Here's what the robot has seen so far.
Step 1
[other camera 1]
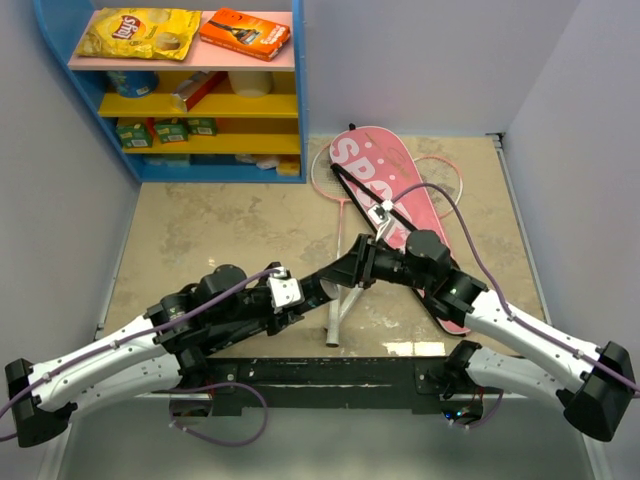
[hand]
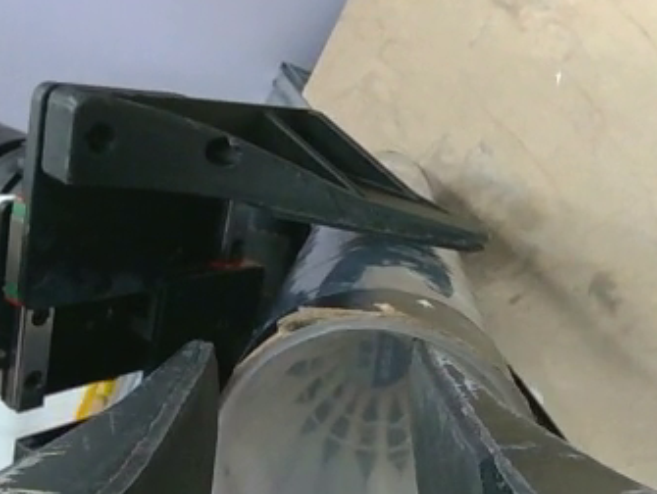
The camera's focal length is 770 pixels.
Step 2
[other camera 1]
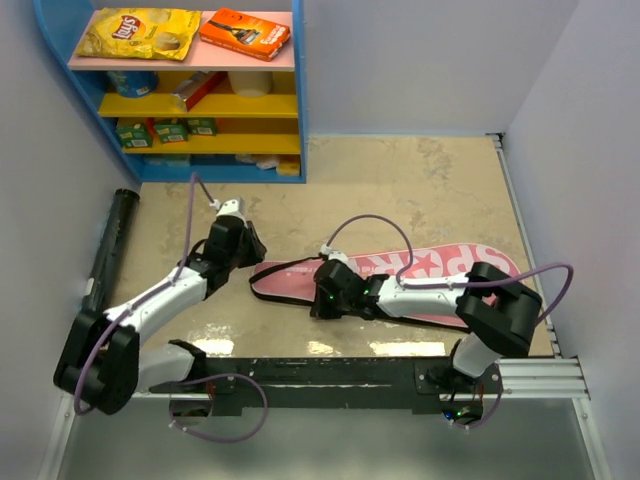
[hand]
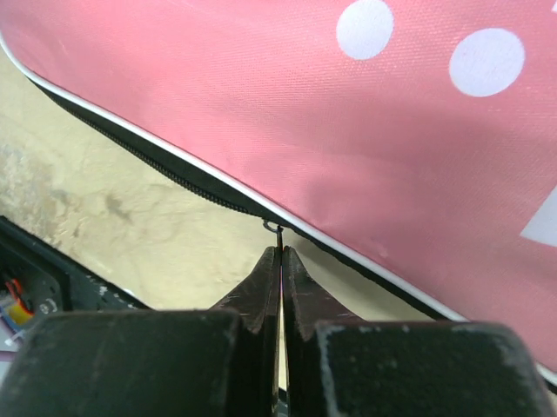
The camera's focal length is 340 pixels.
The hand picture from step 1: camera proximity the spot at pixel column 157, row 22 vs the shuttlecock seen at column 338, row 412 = shuttlecock seen at column 338, row 412
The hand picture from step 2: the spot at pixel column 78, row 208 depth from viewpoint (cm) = 23.6
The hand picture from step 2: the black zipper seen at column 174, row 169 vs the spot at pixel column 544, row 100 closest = spot at pixel column 544, row 100
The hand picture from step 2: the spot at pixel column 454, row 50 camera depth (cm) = 10.0
